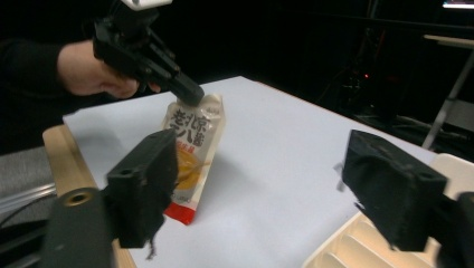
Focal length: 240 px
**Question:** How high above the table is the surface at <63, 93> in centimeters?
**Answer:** 11.9

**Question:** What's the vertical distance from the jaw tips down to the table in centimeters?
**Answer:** 17.6

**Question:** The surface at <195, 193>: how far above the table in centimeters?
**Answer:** 2.9

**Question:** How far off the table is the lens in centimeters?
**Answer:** 23.8

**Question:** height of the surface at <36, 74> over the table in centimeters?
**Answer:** 14.5

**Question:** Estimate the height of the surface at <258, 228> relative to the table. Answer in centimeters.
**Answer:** 0.0

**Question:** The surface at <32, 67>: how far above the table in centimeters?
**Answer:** 15.4

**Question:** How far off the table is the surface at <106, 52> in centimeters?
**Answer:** 17.9

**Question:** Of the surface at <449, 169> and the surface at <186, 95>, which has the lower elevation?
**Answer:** surface at <449, 169>

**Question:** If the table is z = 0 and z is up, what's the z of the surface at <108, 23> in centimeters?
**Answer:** 20.6

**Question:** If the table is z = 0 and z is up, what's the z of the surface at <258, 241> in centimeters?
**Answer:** 0.0

